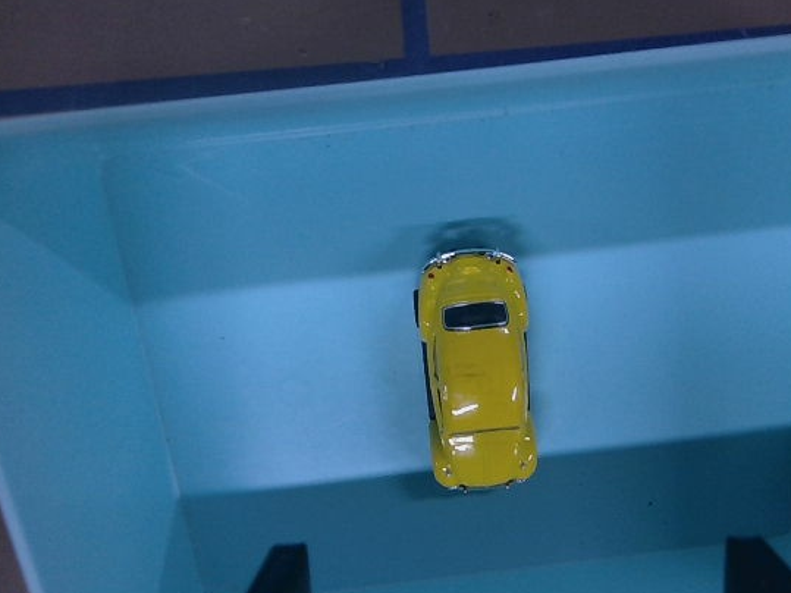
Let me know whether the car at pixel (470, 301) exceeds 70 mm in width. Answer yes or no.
No
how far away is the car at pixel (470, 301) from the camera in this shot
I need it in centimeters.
Close to 26.8 cm.
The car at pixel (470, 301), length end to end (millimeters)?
I'd put the car at pixel (470, 301) at 102 mm.
